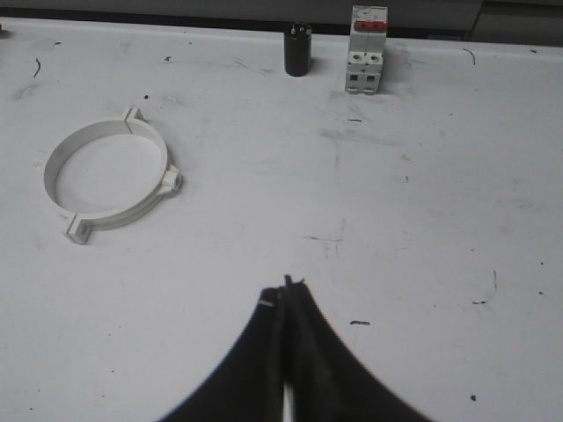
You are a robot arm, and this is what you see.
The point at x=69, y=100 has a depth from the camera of 0.490 m.
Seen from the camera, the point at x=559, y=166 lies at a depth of 0.418 m.
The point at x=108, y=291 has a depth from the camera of 0.369 m.
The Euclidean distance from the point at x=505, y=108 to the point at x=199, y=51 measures 0.352 m.
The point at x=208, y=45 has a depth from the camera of 0.532 m.
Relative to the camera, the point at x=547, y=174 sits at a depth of 0.414 m.
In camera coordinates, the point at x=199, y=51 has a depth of 0.527 m.
